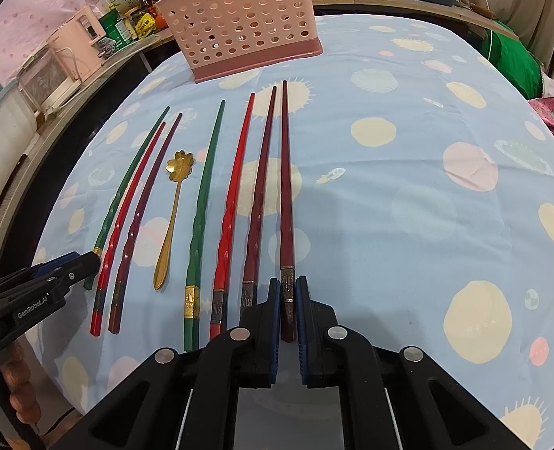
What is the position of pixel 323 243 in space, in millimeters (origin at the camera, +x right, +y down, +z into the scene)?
(26, 10, 136)

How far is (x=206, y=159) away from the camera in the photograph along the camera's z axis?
19.4 cm

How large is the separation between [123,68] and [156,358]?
0.804 meters

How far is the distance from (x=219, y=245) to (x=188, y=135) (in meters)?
0.139

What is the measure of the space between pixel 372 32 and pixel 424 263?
38.0cm

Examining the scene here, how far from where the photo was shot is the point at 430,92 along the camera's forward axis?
0.177m

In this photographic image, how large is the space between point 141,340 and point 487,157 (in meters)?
0.284

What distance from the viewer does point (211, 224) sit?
162 millimetres

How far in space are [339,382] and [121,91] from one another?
0.850 metres

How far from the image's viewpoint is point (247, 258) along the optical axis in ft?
0.468

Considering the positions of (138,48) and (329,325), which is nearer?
(329,325)

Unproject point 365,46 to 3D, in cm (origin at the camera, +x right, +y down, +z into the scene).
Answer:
(11.5, -24.2, 25.1)

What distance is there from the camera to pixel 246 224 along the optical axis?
0.156 m

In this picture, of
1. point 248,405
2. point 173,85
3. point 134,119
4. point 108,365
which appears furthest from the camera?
point 173,85

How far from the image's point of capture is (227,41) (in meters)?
0.245

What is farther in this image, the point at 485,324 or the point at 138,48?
the point at 138,48

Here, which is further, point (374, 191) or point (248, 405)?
point (374, 191)

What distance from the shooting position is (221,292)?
134 mm

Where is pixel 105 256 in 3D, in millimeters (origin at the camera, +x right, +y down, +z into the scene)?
(-151, 27, 175)

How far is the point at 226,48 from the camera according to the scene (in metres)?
0.253

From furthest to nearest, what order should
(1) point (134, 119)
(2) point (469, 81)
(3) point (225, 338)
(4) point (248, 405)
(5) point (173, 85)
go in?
(5) point (173, 85) → (1) point (134, 119) → (2) point (469, 81) → (4) point (248, 405) → (3) point (225, 338)

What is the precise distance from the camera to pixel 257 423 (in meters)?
0.095

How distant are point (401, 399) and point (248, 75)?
32.2 centimetres
